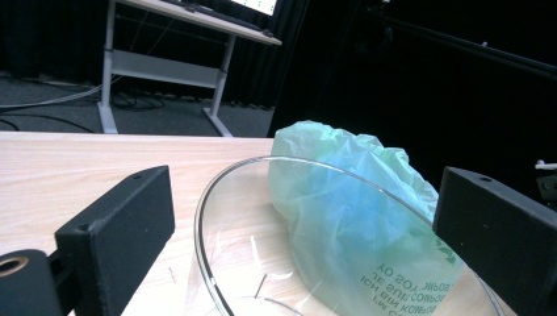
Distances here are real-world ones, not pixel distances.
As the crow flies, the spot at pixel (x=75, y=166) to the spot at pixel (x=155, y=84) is 7 ft.
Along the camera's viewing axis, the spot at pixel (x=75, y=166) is 1 ft out.
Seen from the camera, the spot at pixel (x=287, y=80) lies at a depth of 5 ft.
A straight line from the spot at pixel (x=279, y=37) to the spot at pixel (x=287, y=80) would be 3 ft long.
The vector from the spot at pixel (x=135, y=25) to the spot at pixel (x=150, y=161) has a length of 6 ft.
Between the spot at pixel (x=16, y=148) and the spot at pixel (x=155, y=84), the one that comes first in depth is the spot at pixel (x=16, y=148).
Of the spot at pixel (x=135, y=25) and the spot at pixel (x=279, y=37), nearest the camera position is the spot at pixel (x=135, y=25).
